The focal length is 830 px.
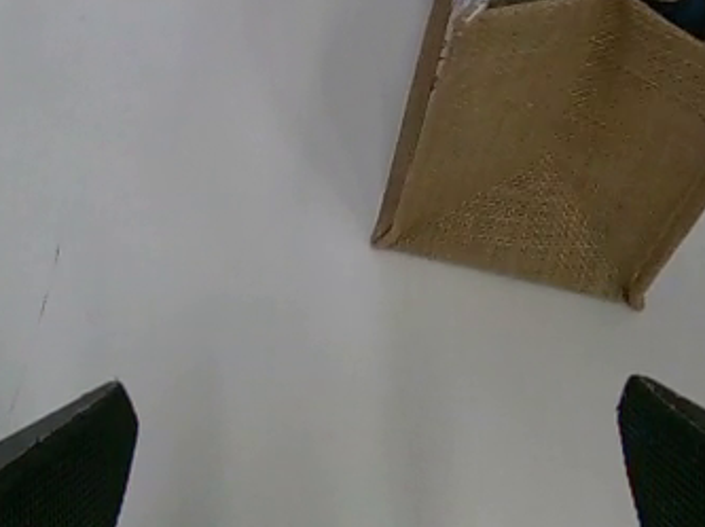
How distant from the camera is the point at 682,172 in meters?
0.33

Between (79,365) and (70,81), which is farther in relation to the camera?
(70,81)

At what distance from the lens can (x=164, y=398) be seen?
37.2 centimetres

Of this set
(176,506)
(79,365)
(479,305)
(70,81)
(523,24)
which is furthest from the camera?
(70,81)

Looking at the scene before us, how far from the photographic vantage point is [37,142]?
43.3 centimetres

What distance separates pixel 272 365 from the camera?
0.38 meters

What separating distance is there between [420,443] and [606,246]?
0.416ft

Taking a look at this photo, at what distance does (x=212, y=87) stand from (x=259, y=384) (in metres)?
0.17

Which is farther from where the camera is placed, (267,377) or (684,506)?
(267,377)

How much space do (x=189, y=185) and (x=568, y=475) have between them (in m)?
0.23

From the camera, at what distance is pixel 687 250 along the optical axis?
430 millimetres

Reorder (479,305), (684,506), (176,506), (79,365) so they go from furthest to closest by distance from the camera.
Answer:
(479,305) → (79,365) → (176,506) → (684,506)

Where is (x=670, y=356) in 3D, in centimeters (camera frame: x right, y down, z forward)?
(15.7, 4.6, 40.0)

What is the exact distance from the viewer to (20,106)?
0.44m

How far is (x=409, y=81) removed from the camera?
47.0 cm

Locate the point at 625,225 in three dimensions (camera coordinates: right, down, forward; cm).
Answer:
(12.4, -1.7, 37.0)

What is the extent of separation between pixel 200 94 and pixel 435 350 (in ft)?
0.62

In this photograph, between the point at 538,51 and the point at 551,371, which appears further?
the point at 551,371

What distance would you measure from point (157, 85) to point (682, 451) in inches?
15.46

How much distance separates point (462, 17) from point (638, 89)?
0.08 meters

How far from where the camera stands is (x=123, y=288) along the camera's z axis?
397 mm

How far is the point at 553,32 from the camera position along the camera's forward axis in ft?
0.98

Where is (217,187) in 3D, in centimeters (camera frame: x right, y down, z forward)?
(-6.9, -3.8, 42.8)
